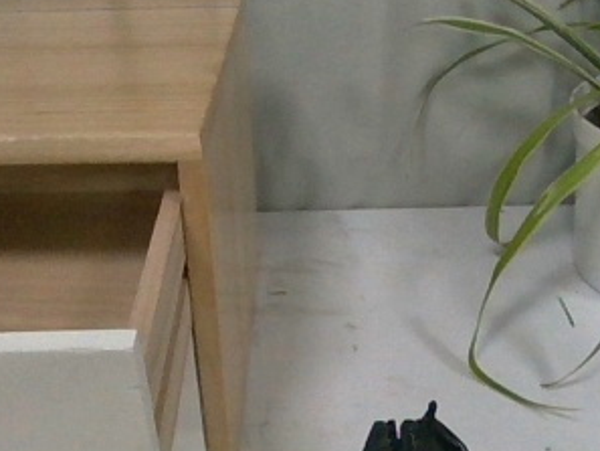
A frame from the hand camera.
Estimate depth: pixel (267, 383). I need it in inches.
20.5
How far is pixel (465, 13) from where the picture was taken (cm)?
62.7
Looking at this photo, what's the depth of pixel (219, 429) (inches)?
15.8
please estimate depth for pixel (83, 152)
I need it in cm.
33.0
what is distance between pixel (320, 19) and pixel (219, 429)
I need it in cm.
35.0
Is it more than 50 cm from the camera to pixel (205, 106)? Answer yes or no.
No.
